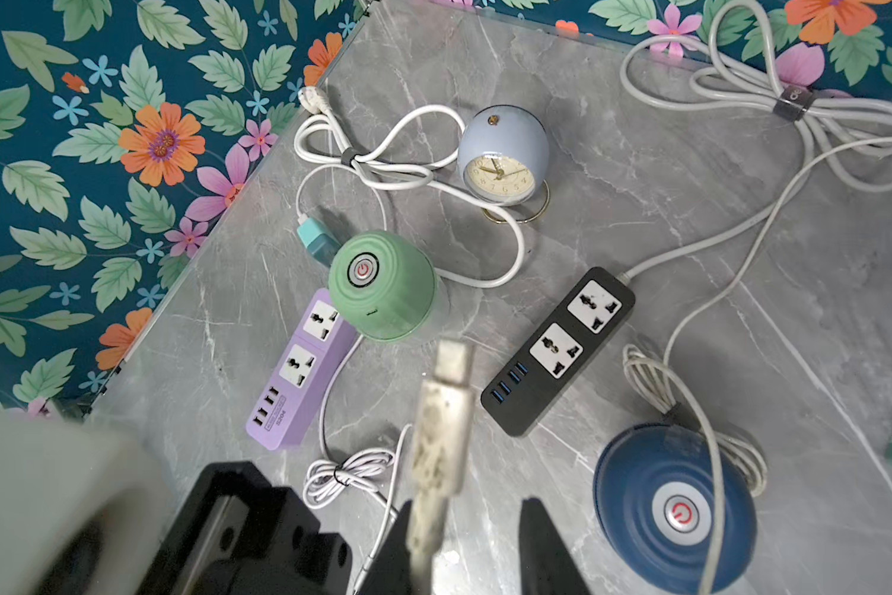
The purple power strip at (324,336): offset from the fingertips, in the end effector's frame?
It's 14.5 cm left, 13.7 cm down and 29.4 cm forward in the gripper's frame.
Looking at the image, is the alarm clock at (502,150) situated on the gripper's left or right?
For the alarm clock at (502,150), it's right.
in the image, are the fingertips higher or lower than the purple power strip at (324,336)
The fingertips are lower in the image.
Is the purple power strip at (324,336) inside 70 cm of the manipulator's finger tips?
yes
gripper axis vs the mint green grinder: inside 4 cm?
no
